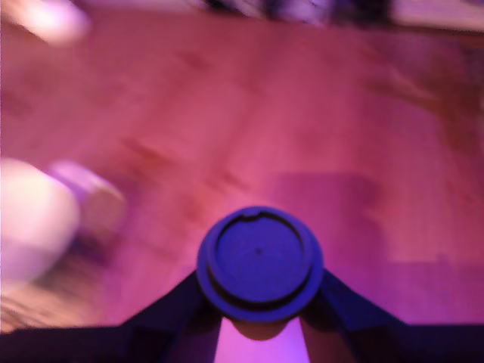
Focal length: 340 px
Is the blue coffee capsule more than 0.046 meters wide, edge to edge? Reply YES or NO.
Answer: NO.
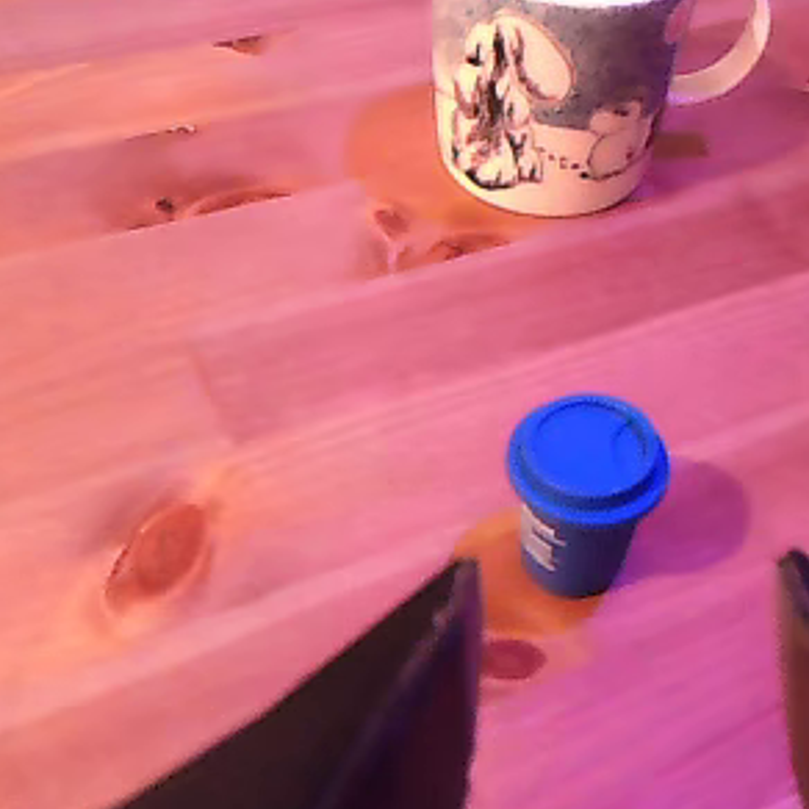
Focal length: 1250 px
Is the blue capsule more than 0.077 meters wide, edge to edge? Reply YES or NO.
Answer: NO.
